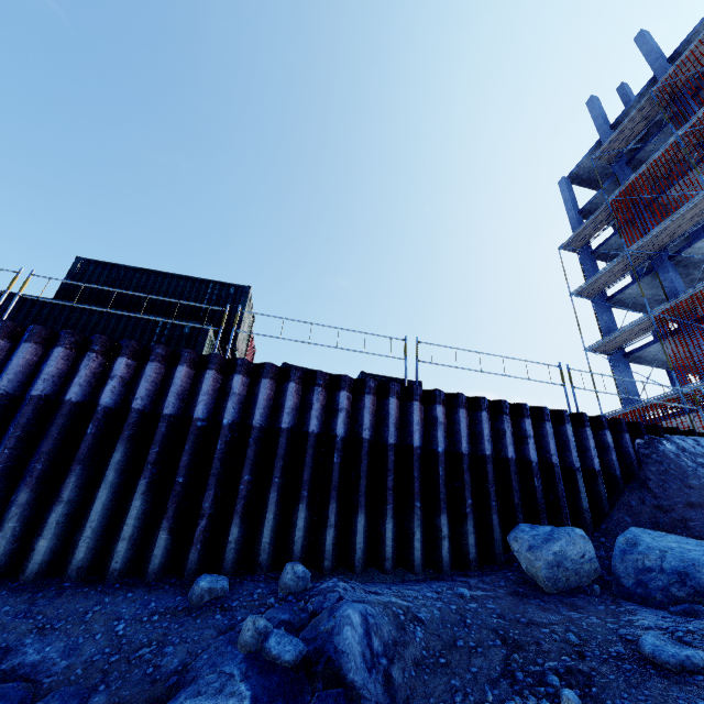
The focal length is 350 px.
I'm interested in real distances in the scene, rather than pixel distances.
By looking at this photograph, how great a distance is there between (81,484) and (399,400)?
5.50 metres

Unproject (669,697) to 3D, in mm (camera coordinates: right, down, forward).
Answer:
(2539, 2768, 2816)

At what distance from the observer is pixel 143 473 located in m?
5.51

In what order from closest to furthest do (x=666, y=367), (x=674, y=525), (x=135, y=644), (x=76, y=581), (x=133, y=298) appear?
1. (x=135, y=644)
2. (x=76, y=581)
3. (x=674, y=525)
4. (x=133, y=298)
5. (x=666, y=367)

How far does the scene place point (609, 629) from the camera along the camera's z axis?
3.86m

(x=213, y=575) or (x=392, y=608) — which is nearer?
(x=392, y=608)

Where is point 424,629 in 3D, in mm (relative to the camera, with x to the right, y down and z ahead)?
(834, 3215, 4074)

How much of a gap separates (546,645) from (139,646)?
438 cm

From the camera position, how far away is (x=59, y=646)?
381 cm

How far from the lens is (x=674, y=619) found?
3807 millimetres

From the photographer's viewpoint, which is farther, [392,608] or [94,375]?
[94,375]

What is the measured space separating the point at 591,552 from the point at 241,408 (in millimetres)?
5910

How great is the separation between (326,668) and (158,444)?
4031mm

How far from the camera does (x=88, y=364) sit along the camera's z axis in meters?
6.05

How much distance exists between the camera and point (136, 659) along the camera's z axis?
3.65 meters

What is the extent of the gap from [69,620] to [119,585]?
684mm

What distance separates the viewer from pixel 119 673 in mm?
3496

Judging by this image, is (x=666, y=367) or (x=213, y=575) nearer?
(x=213, y=575)

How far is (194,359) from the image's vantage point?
6.59 m

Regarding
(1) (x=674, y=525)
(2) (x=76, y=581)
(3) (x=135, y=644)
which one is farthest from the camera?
(1) (x=674, y=525)

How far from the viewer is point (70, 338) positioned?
6.21 metres

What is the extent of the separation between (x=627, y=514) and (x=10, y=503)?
402 inches

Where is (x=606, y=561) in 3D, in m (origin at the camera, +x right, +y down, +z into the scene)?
(4.07, 3.35, 5.62)
